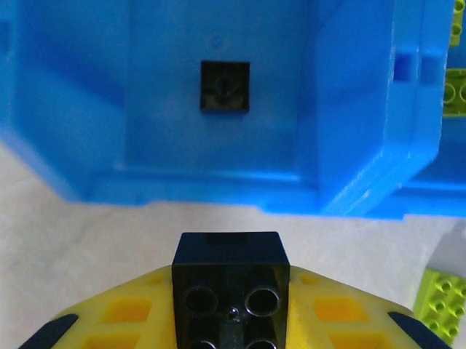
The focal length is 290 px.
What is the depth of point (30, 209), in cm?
20.8
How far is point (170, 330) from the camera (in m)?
0.064
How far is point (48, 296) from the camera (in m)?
0.212
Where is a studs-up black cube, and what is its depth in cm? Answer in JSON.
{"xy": [230, 276], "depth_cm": 7.7}
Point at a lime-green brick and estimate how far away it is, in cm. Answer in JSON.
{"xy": [440, 299], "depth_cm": 21.5}
